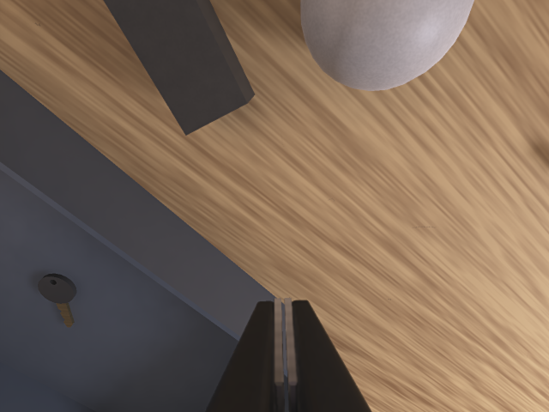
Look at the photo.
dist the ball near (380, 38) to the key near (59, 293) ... 22 cm.
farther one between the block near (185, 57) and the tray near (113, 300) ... The tray.
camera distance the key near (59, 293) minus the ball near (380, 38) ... 10 cm.
